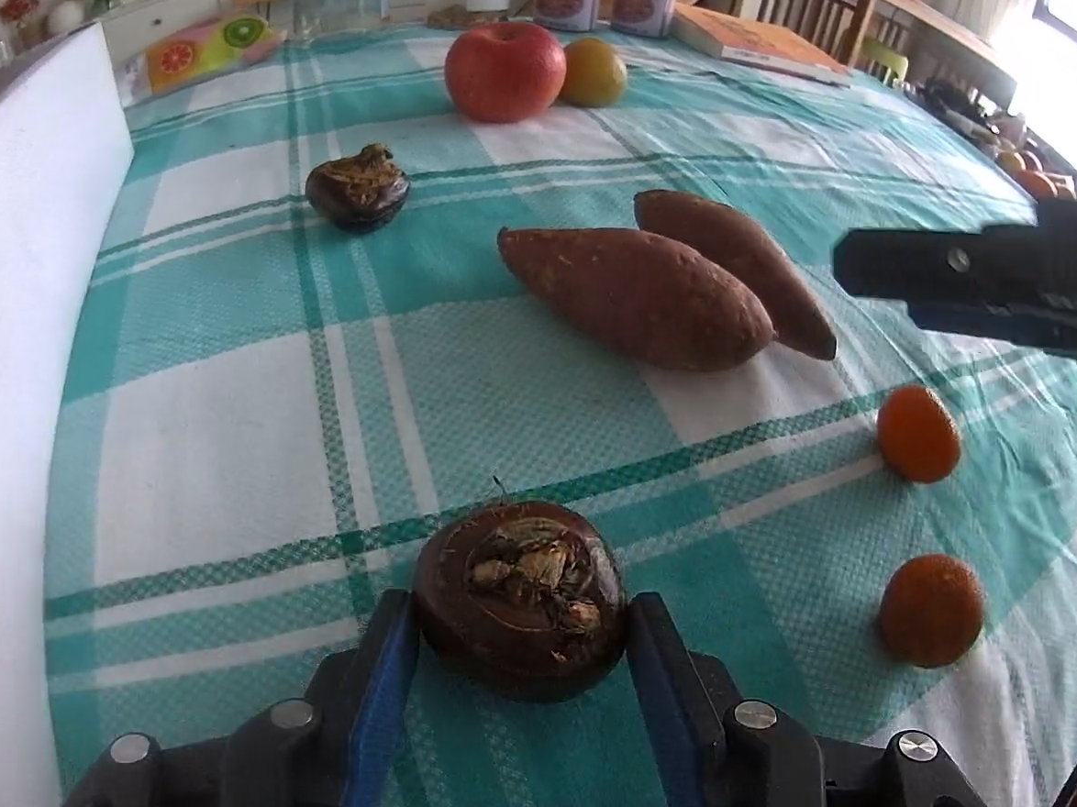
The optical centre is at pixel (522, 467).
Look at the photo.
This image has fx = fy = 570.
What is the camera-relative position of the dark brown round corm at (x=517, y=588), in centimetres, with the axes x right, y down, z forward? [0.0, 2.4, 10.3]
Give the red apple's coordinates in the camera frame, in centimetres, with axes x right, y down, z forward. [-0.8, -20.5, 24.7]
